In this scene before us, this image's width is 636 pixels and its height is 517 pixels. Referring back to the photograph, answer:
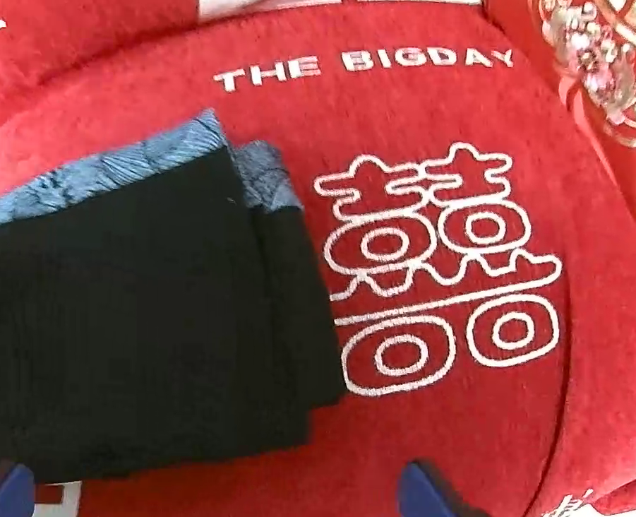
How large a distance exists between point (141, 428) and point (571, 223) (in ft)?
1.076

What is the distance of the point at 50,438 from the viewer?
176mm

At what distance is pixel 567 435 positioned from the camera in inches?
9.91

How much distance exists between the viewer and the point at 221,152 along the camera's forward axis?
0.225 m

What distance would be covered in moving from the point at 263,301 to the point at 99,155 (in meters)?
0.138

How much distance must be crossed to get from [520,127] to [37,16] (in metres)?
0.425

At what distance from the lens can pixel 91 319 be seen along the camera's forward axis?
0.196m

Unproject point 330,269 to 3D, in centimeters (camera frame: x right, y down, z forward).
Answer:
(0.8, 0.7, 28.3)

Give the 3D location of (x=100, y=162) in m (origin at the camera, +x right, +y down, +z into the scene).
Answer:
(-0.125, -0.062, 0.234)

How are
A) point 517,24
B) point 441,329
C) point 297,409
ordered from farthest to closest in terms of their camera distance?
point 517,24, point 441,329, point 297,409

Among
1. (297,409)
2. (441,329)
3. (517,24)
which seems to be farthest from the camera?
(517,24)

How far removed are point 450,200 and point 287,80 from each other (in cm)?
17.0

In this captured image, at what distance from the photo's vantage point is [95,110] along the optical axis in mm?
355

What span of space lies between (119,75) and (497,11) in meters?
0.408

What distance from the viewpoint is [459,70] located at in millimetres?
370

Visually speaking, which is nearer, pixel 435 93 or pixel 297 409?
pixel 297 409

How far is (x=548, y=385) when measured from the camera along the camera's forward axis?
0.260 metres

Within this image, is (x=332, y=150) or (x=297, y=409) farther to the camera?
(x=332, y=150)

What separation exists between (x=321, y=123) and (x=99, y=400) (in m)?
0.257

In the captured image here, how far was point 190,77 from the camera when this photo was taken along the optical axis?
36.5cm

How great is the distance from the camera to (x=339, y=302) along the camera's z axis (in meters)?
0.275

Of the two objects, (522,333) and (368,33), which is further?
(368,33)

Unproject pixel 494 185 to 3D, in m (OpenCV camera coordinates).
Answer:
(0.136, -0.059, 0.312)
